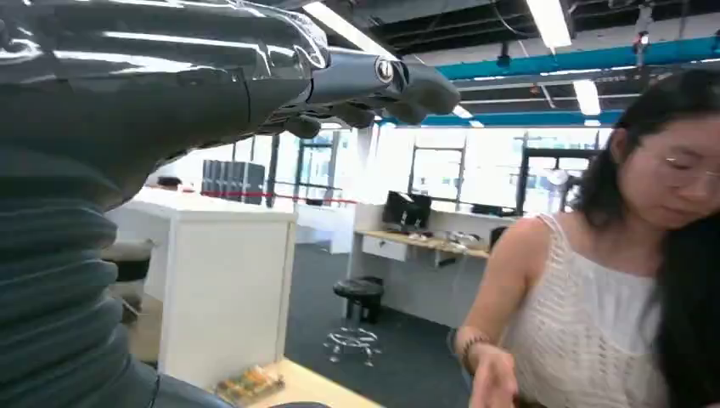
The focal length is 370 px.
<question>How far back from the lens is the spot at pixel <718, 188>?</question>
<answer>18.5 inches</answer>
<question>How far is the spot at pixel <604, 363> from where the picture was taken?</question>
<answer>22.0 inches</answer>
<question>i need the depth for the spot at pixel <615, 355></question>
<answer>21.8 inches</answer>
<question>i need the depth for the spot at pixel <633, 330></question>
<answer>21.7 inches</answer>
<question>Give the depth of the spot at pixel <626, 293> relative to the camera.</question>
<answer>22.1 inches</answer>
<question>Please determine how far apart the spot at pixel <718, 188> and the spot at pixel <615, 355> are.</question>
<answer>10.7 inches</answer>
<question>Tell me the distance between the spot at pixel <626, 293> and the spot at pixel <633, 330>.</question>
<answer>2.1 inches</answer>
